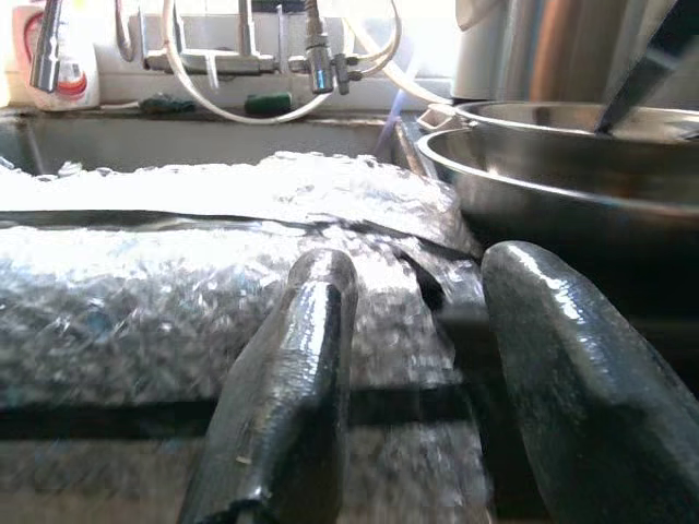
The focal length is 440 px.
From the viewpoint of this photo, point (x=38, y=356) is 13.5 centimetres away.
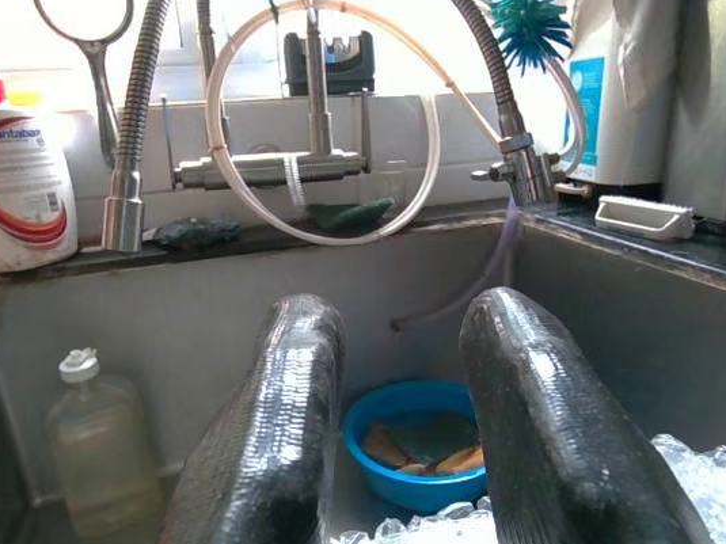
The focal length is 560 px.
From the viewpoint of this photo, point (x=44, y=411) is 48.8 centimetres away.
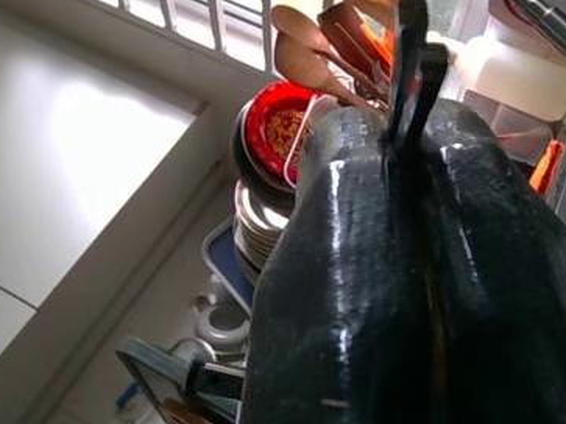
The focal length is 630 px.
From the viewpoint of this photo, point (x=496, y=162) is 7.0 centimetres away.
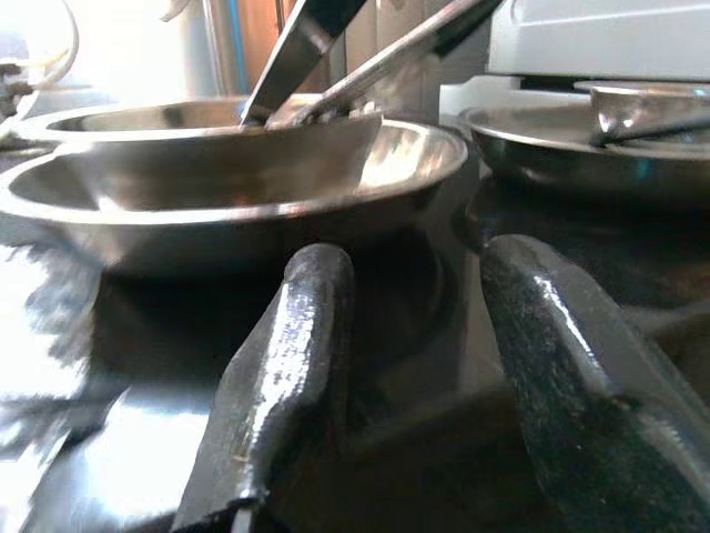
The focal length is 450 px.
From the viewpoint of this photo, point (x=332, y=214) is 13.3 centimetres away.
